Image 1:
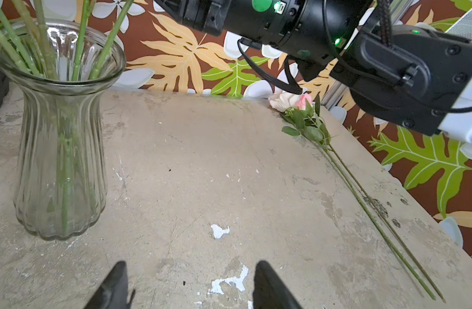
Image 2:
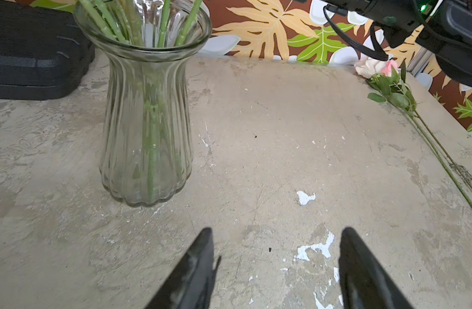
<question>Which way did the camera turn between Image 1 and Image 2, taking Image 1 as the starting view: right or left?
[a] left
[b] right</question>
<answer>[a]</answer>
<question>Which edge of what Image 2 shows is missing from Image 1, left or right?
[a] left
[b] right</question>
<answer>[a]</answer>
